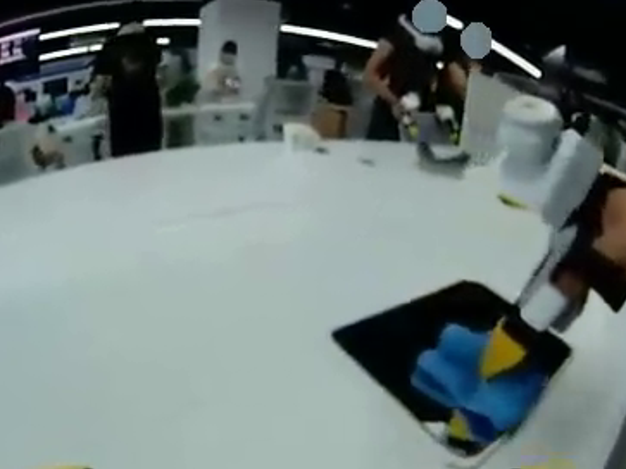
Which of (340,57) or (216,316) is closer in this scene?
(216,316)

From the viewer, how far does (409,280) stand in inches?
16.53

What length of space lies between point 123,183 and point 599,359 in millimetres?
898

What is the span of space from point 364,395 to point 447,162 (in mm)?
939

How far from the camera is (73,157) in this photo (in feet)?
7.59

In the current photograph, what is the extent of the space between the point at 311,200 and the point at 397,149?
0.88 m

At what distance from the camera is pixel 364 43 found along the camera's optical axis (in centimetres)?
466.5

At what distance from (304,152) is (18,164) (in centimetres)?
185.3

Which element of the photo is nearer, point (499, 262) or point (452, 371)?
point (452, 371)

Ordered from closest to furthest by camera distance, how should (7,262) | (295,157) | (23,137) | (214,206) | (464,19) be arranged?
(7,262), (214,206), (295,157), (23,137), (464,19)

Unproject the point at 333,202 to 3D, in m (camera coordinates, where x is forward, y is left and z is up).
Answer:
(0.668, -0.038, 0.059)

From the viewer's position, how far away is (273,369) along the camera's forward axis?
267mm

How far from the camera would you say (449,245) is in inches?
21.15

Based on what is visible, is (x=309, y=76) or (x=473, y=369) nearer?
(x=473, y=369)

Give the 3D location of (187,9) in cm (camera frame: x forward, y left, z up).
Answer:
(390.7, 151.5, 301.8)

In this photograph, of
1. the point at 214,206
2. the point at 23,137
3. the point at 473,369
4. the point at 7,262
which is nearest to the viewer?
the point at 473,369

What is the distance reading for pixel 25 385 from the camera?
210mm

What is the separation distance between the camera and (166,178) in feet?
2.54

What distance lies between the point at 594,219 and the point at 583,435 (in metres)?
0.18

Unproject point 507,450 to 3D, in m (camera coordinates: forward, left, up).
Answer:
(0.203, -0.146, -0.147)

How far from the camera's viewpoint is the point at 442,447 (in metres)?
0.20

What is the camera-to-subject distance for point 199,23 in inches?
159.81

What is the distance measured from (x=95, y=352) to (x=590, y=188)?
394 mm
